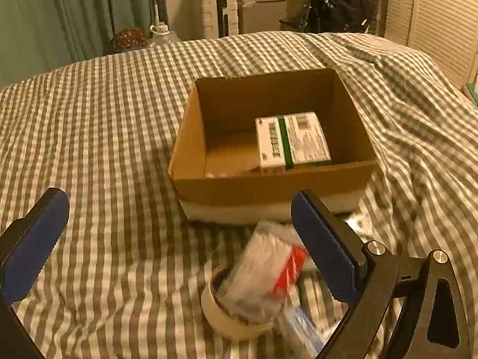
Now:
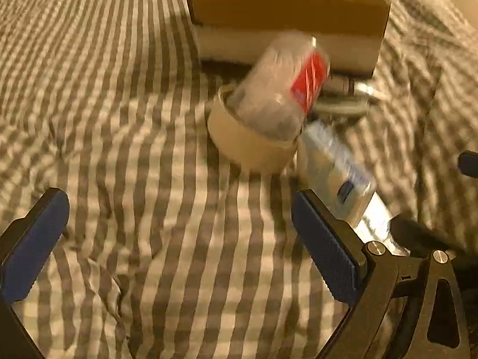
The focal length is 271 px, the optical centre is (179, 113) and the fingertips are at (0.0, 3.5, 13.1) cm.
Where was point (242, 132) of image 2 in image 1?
[230, 323]
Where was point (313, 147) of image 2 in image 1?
[290, 330]
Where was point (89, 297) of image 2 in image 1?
out of view
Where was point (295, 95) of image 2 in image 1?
[276, 292]
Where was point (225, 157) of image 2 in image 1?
[218, 333]
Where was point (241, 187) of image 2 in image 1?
[233, 351]
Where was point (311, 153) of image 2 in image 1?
[289, 333]
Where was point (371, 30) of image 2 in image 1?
[355, 185]
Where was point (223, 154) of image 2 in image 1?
[216, 331]
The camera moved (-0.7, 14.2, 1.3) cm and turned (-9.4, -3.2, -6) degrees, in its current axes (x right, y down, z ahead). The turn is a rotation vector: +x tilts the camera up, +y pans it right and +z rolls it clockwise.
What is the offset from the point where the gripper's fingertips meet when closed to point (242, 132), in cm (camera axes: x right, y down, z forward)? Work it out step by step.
In image 1: (230, 323)
Lens distortion: too large to triangulate
Estimated depth ≈ 19.2 cm
Right of the camera = (x − centre x) × depth ÷ focal length = (242 − 179) × 19.2 ÷ 271 = 4.5 cm
Down from the camera = (y − centre y) × depth ÷ focal length = (132 − 113) × 19.2 ÷ 271 = 1.3 cm
From the fingertips = (right, down, depth) − fingertips = (4.5, 1.3, 19.2) − (0.0, 3.5, 13.1) = (4.5, -2.2, 6.1) cm
Is that point where the fingertips would close? no
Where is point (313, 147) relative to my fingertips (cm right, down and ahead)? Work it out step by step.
In image 1: (290, 330)
Lens distortion: too large to triangulate
Estimated depth ≈ 17.1 cm
Right of the camera ≈ 9.3 cm
Down from the camera ≈ 2.3 cm
From the fingertips = (right, down, depth) − fingertips = (9.3, 2.3, 17.1) − (0.0, 3.5, 13.1) = (9.3, -1.2, 4.0) cm
Is that point where the fingertips would close? no
